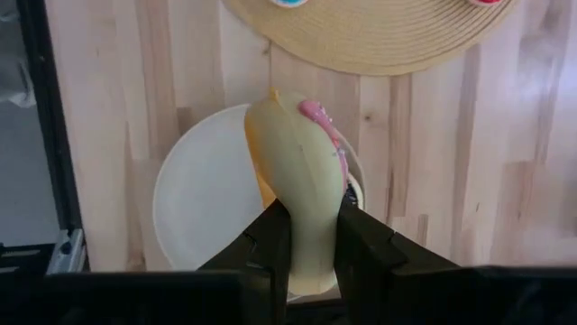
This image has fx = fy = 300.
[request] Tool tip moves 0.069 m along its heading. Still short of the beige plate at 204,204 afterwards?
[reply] yes
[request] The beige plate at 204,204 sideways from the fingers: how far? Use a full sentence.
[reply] Relative to the jaws, the side-to-side position of the beige plate at 204,204 is 9.0 cm left.
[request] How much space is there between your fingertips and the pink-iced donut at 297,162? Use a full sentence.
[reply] Distance from the claw tips to the pink-iced donut at 297,162 is estimated at 2.7 cm.
